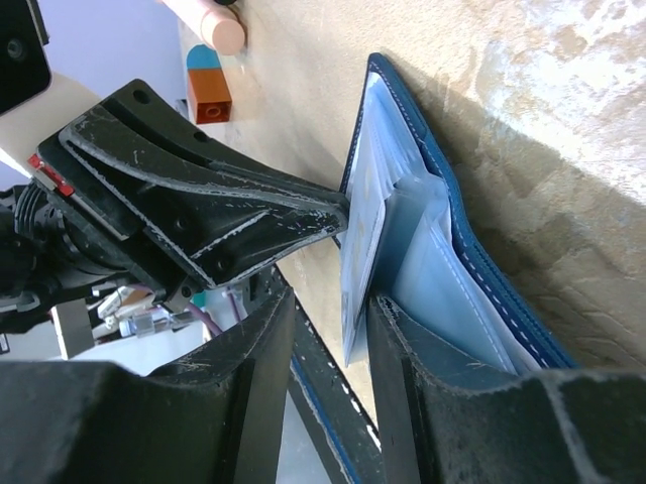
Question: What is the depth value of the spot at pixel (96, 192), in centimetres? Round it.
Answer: 17

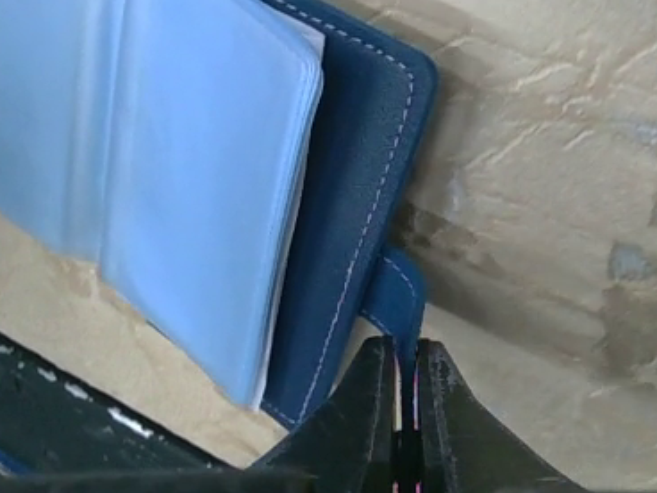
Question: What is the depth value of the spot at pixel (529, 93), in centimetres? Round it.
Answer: 13

